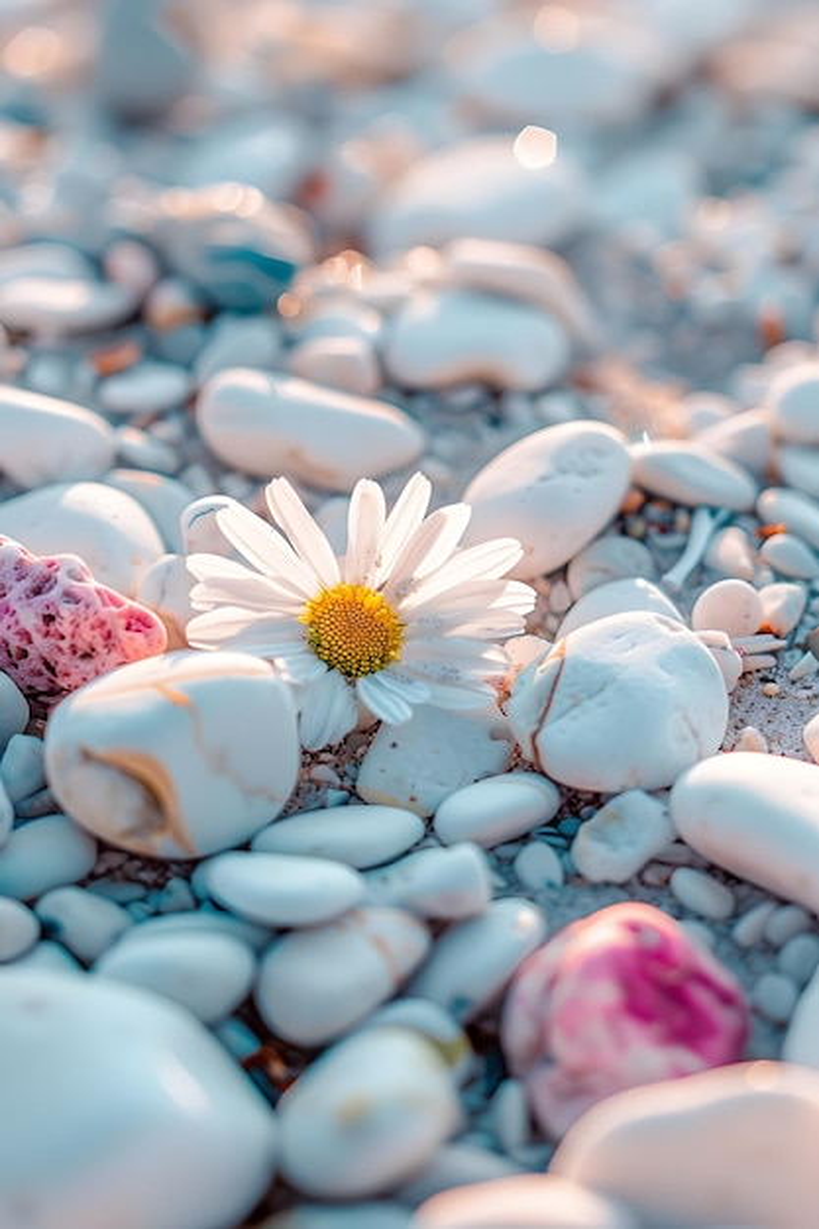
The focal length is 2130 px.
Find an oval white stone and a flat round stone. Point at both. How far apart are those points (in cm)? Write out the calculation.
Oval white stone: pixel (175, 752), depth ≈ 25.3 cm
Flat round stone: pixel (550, 493), depth ≈ 31.1 cm
Gap in the image plane ≈ 5.9 cm
Depth gap = 31.1 - 25.3 = 5.8 cm
Straight-line distance = sqrt(gap in the image plane^2 + depth gap^2) = sqrt(5.9^2 + 5.8^2) = 8.3 cm
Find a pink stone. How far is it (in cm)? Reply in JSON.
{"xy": [617, 1012], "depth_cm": 23.7}
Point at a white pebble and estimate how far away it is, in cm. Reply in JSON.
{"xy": [497, 809], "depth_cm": 26.6}
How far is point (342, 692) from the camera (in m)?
0.277
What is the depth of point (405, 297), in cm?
38.0
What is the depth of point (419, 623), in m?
0.283
